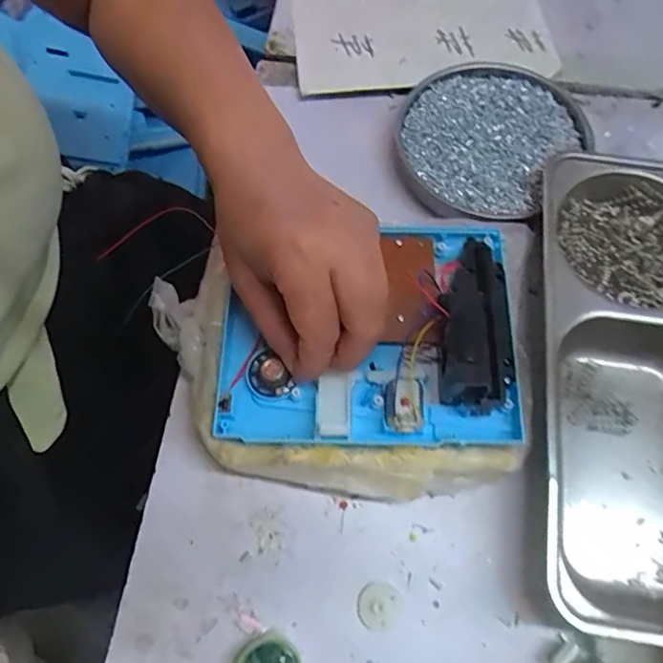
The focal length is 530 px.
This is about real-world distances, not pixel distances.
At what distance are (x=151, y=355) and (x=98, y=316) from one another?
5.0 cm

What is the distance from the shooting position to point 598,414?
32.4cm

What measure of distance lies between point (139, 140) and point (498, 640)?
72.8 cm

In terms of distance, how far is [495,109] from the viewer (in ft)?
1.308

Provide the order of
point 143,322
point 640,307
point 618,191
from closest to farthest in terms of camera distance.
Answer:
1. point 640,307
2. point 618,191
3. point 143,322

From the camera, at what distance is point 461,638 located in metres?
0.282

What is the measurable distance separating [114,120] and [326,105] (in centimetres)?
40.7

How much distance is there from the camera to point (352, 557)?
29.7cm

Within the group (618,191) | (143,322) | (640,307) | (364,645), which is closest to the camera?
(364,645)

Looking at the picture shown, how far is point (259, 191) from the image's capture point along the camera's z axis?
0.269m

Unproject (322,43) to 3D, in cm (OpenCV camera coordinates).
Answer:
(-0.7, -23.6, 43.7)

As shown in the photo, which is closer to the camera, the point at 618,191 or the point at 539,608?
the point at 539,608

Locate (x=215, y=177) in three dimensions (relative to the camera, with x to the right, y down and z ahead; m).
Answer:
(-0.062, -0.083, 0.286)

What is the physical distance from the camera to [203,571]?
29.2 cm

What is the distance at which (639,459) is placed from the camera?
1.036 feet

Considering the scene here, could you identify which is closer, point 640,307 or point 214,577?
point 214,577

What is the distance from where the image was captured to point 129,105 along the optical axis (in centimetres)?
71.4

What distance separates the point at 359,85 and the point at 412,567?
0.356m

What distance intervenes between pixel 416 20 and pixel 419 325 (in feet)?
0.986

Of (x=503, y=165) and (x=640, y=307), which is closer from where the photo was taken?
(x=640, y=307)

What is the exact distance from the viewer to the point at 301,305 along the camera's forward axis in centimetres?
24.8

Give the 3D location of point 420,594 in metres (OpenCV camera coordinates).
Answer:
(0.049, 0.143, 0.290)

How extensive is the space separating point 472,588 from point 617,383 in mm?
152
